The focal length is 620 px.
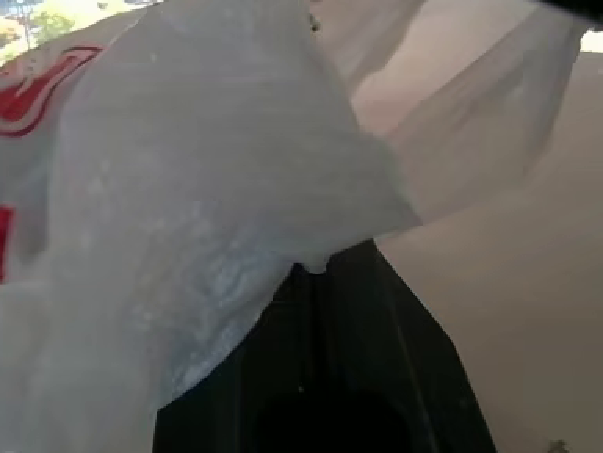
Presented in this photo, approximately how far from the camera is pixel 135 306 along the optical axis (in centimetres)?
7.0

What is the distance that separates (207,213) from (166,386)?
20 mm

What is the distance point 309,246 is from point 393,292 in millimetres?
11

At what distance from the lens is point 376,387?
0.209 ft

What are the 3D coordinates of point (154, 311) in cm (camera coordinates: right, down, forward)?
(-1.7, 0.9, 6.9)

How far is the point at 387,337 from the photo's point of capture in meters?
0.07

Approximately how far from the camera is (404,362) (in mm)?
66

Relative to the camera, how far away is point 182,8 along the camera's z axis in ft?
0.33

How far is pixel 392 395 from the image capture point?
64 mm

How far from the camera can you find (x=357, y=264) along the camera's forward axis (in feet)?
0.24

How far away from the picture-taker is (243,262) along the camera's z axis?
0.237 feet

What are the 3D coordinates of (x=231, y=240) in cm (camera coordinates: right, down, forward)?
(-0.8, 0.2, 7.3)

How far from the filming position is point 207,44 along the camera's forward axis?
0.09m

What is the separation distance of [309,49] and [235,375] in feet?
0.17

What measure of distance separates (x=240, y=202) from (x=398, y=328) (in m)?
0.02

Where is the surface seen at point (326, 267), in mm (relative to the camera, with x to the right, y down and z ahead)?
(3, 5, 73)
